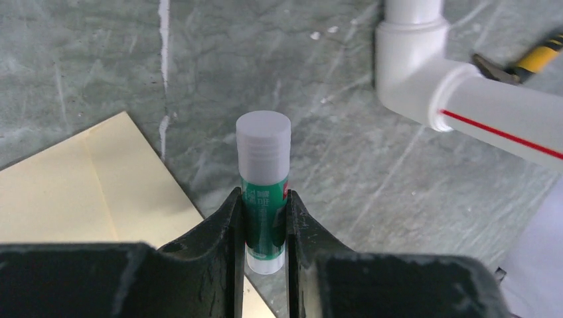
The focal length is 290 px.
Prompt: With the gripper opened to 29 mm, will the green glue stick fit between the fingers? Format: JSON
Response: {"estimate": true}

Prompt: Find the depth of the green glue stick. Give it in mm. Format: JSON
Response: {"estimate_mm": 99}

